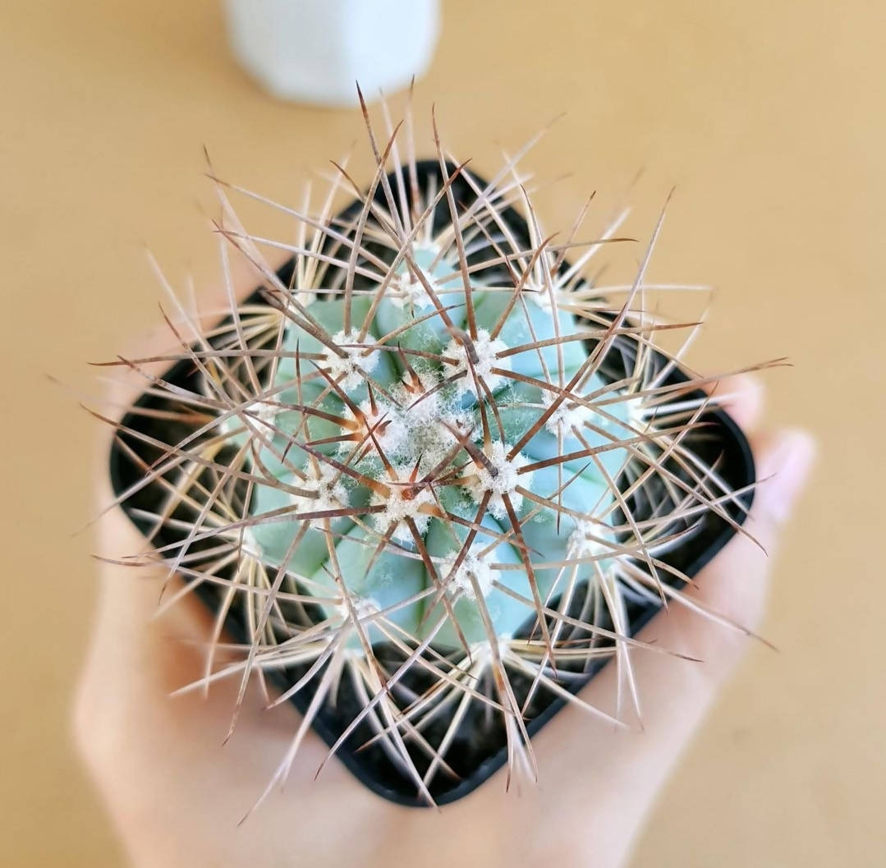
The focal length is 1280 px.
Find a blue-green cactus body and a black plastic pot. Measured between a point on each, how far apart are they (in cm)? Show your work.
Blue-green cactus body: pixel (424, 449), depth ≈ 15.2 cm
Black plastic pot: pixel (473, 732), depth ≈ 19.1 cm
Offset in the image plane ≈ 4.3 cm
Depth offset = 19.1 − 15.2 = 3.9 cm
Total distance = √(offset in the image plane² + depth offset²) = √(4.3² + 3.9²) = 5.8 cm
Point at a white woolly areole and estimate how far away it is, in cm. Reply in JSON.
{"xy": [499, 479], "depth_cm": 14.5}
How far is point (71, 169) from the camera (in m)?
0.260
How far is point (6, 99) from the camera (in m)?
0.264
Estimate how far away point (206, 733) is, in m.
0.203
